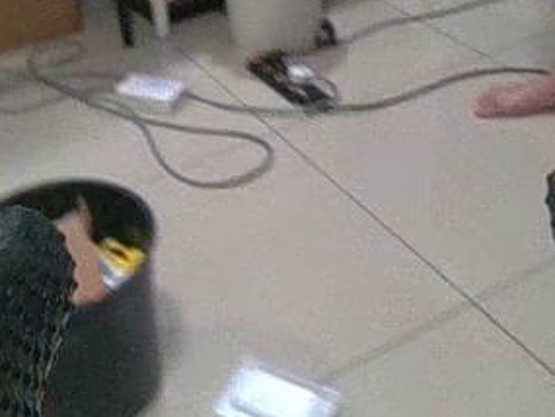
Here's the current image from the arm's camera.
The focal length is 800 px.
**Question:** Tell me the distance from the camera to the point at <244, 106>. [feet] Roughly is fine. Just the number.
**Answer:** 5

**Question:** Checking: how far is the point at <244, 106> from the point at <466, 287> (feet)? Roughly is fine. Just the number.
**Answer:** 2

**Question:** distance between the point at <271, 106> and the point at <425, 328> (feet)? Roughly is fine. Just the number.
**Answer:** 2

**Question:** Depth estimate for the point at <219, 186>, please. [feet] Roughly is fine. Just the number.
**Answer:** 5

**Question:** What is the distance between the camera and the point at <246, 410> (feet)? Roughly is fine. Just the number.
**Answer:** 3

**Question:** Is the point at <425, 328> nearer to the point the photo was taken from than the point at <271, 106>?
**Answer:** Yes.

